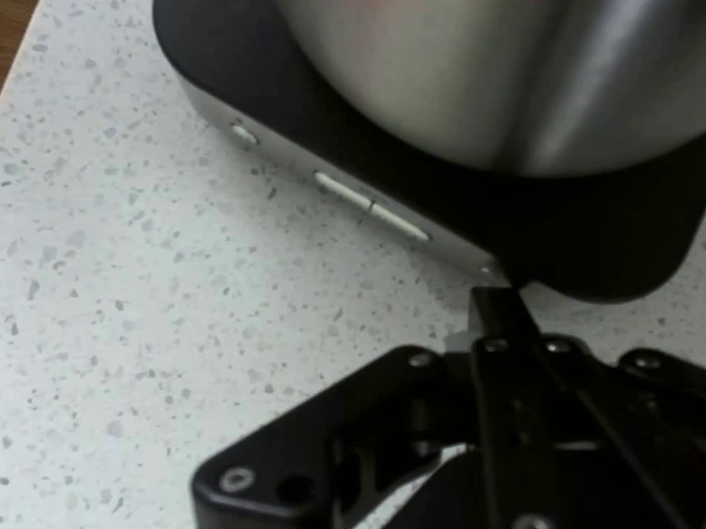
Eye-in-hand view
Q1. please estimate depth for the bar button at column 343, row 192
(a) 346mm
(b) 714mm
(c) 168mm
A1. c

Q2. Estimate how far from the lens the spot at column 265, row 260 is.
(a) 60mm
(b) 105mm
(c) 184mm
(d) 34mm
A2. c

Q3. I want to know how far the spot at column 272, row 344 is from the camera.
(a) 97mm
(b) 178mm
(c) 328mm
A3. b

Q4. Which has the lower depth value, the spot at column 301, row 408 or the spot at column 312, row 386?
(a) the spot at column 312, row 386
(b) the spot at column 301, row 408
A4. b

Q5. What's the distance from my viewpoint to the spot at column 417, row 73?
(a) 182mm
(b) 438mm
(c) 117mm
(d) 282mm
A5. c

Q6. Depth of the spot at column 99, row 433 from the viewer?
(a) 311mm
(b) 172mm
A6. b

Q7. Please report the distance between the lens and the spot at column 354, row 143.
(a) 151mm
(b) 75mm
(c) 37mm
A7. a

